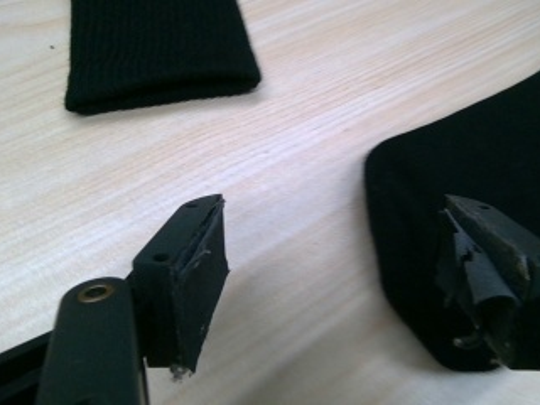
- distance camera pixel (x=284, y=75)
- 16.0cm
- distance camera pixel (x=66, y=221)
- 12.8cm
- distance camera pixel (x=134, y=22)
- 16.3cm
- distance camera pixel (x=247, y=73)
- 14.7cm
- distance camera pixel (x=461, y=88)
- 16.0cm
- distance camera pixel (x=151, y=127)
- 14.6cm
